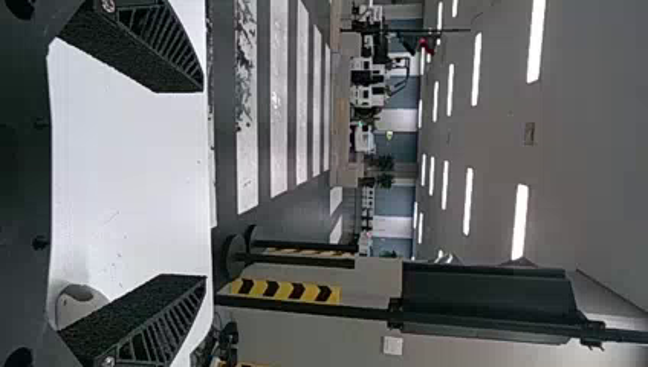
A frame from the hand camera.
[request] Give the depth of the point at (x=219, y=71) relative to the camera.
[reply] Depth: 2.13 m.
[request] Now find how far the point at (x=240, y=168) is from the point at (x=430, y=86).
[reply] ~9.97 m
[request] Tell me the distance from the viewpoint to the point at (x=570, y=104).
[reply] The point at (x=570, y=104) sits about 2.93 m away.
[request] Which is farther away in this picture, the point at (x=309, y=77) or the point at (x=430, y=86)?
[reply] The point at (x=430, y=86) sits farther back.
[request] Is the point at (x=307, y=326) located more distant from the camera compared to the point at (x=454, y=219)? (Y/N)
[reply] N
[request] i need the depth for the point at (x=240, y=168)
[reply] It's 2.52 m away.
[request] Tell me the distance between the point at (x=307, y=326) and the point at (x=454, y=219).
[reply] Best guess: 5.71 m.
